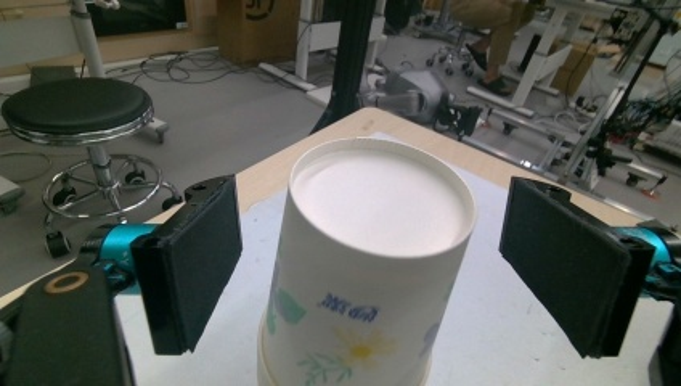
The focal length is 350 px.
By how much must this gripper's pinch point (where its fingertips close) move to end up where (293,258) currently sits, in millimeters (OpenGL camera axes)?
(-23, -10, 17)

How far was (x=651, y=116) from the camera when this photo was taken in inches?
92.84

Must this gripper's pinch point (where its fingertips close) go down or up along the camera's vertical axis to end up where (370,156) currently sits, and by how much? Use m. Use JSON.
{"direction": "up", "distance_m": 0.019}

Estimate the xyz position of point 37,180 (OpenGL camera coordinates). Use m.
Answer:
(-1.082, 0.043, -1.235)

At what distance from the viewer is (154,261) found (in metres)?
0.066

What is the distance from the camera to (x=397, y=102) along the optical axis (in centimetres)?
184.9

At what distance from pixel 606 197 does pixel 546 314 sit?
1.884m

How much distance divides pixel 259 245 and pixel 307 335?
22.8cm

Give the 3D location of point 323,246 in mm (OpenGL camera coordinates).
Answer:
(-4, -13, -85)

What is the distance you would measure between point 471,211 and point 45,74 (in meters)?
2.316

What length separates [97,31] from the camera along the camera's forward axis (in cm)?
199.3

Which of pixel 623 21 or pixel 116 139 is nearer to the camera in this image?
pixel 116 139

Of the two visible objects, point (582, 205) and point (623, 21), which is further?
point (623, 21)

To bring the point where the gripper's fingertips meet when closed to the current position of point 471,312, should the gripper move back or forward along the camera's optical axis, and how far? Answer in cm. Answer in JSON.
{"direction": "forward", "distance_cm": 18.3}

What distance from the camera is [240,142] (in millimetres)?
1631

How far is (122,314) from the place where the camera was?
0.819ft

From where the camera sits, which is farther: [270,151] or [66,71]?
[66,71]

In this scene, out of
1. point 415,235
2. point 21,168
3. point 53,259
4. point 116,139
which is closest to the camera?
point 415,235

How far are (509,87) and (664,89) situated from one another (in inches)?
39.87

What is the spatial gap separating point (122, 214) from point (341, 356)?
1233mm

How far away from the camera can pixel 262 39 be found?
2336 millimetres

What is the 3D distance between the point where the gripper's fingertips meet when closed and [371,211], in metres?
0.021

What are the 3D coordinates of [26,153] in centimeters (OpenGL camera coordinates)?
(-122.3, 15.3, -134.6)

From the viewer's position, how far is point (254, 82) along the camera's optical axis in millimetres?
2192

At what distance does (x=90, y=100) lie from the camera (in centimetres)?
88.9

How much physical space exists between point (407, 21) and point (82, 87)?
3.736 metres

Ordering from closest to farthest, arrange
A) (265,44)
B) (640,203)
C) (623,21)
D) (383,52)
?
(623,21), (640,203), (265,44), (383,52)
